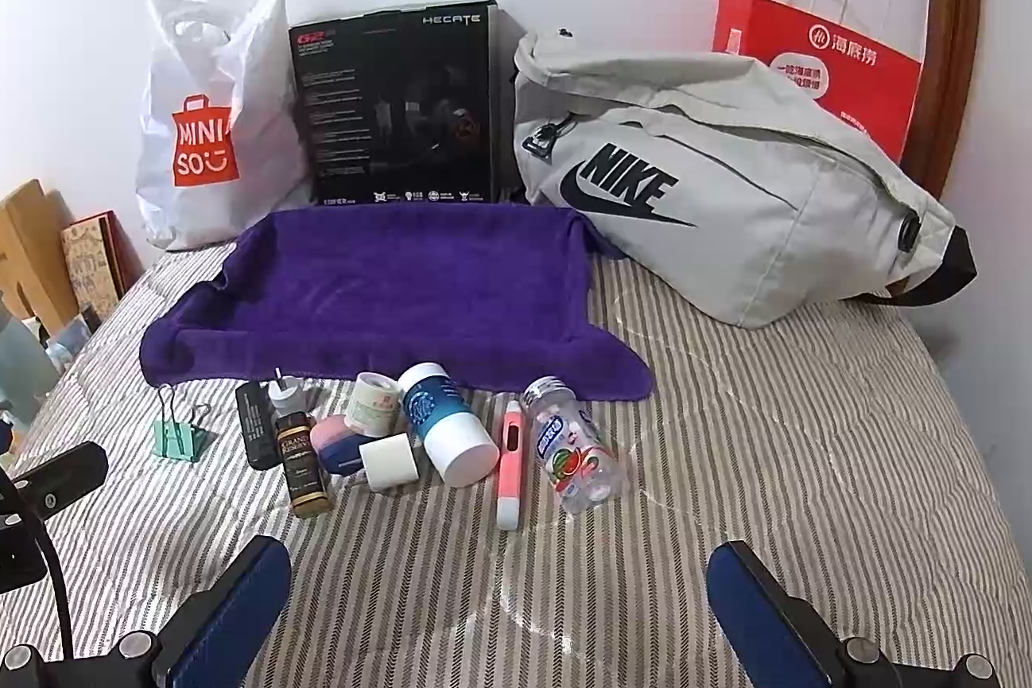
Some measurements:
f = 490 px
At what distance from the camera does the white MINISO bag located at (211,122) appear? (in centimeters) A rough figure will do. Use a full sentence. The distance between the lens and the white MINISO bag located at (211,122) is 37 cm.
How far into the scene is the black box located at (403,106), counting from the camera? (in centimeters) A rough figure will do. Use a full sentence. Looking through the camera, the black box located at (403,106) is about 43 cm away.
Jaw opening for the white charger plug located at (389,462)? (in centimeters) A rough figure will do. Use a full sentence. Side to side, the width of the white charger plug located at (389,462) is about 3 cm.
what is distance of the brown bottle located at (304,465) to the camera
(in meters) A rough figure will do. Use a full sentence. The distance from the camera to the brown bottle located at (304,465) is 0.28 m.
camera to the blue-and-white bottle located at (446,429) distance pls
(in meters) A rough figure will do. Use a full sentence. In camera coordinates, the blue-and-white bottle located at (446,429) has a depth of 0.27 m.
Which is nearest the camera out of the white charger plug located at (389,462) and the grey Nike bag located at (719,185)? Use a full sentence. In the comparison between the white charger plug located at (389,462) and the grey Nike bag located at (719,185), the closer to the camera is the white charger plug.
